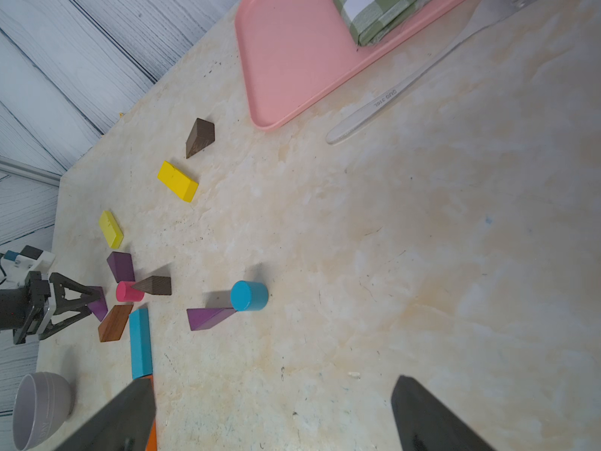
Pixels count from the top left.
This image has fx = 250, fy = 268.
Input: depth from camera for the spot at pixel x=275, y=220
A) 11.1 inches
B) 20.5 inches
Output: A)
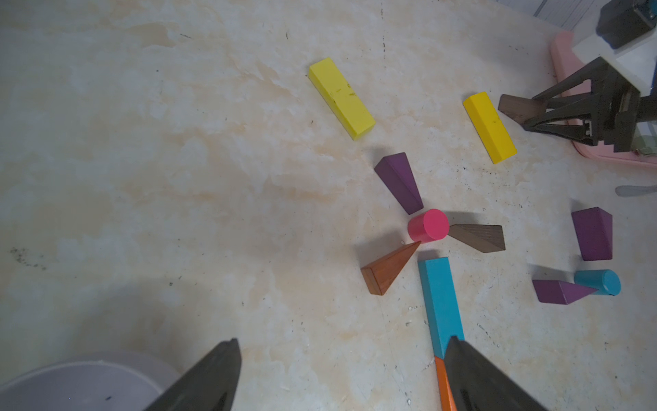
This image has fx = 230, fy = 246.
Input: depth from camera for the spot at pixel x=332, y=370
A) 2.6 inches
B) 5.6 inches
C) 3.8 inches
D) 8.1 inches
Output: D)
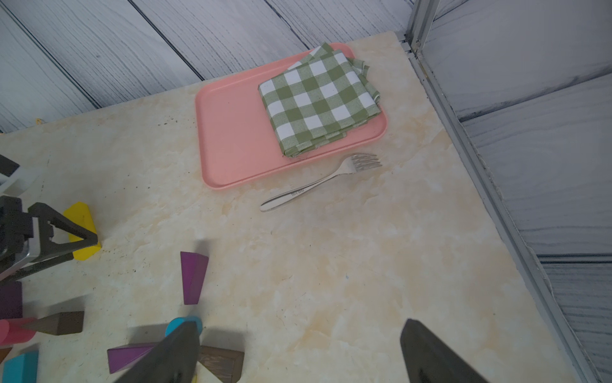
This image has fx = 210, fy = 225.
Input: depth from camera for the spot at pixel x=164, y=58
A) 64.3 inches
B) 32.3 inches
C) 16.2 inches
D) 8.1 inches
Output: C)
